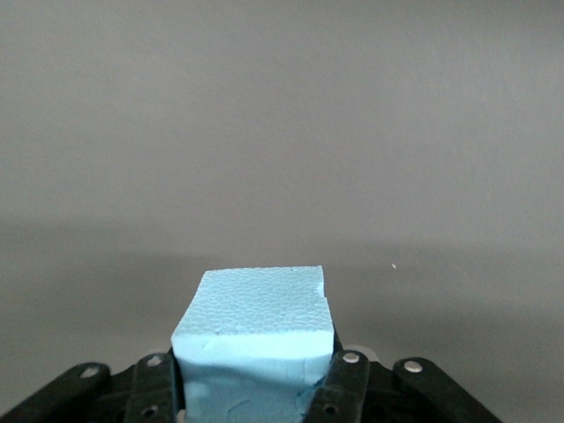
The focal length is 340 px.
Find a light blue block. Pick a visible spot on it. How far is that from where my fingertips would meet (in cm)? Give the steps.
Where the fingertips would meet: at (263, 344), depth ≈ 16.4 cm
Light blue block: at (253, 335), depth ≈ 11.3 cm
Ahead = object depth - fingertip depth = 11.3 - 16.4 = -5.1 cm
Right of the fingertips ≈ 0.0 cm
Down from the fingertips ≈ -2.3 cm
Straight-line distance = √(ahead² + right² + down²) = √((-5.1)² + 0.0² + (-2.3)²) = 5.6 cm
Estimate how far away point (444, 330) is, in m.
0.351
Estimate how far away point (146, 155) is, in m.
0.314
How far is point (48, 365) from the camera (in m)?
0.345
